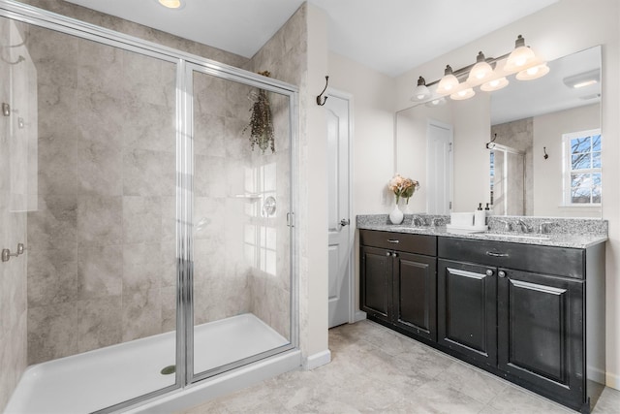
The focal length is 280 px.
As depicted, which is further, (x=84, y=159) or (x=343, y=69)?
(x=343, y=69)

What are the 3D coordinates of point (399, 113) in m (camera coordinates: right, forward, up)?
(1.01, 3.20, 1.05)

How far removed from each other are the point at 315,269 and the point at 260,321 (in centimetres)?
58

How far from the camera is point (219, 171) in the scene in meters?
1.91

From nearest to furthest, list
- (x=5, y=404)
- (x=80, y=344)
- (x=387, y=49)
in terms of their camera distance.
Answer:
(x=5, y=404)
(x=80, y=344)
(x=387, y=49)

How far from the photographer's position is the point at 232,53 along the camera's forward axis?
9.29 ft

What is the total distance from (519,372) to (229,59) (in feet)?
11.3

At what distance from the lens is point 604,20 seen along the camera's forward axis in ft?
6.13

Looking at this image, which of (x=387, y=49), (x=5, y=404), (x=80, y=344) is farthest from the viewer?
(x=387, y=49)

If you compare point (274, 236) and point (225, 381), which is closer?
point (225, 381)

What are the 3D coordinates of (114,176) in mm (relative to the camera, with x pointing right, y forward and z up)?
(-1410, 2043, 217)

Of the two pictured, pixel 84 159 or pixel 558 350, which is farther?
pixel 84 159

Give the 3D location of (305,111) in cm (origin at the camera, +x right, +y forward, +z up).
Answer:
(-3, 211, 71)

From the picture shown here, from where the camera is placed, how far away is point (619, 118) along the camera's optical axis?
1.81 metres

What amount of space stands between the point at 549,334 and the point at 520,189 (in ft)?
3.71

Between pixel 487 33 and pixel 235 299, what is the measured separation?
3052mm

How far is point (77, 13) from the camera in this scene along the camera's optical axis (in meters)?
2.13

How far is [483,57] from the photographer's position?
234 centimetres

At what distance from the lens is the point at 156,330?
6.54 feet

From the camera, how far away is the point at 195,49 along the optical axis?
264cm

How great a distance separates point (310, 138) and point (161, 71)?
104 cm

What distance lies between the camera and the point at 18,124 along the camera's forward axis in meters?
1.59

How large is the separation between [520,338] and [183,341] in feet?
6.83
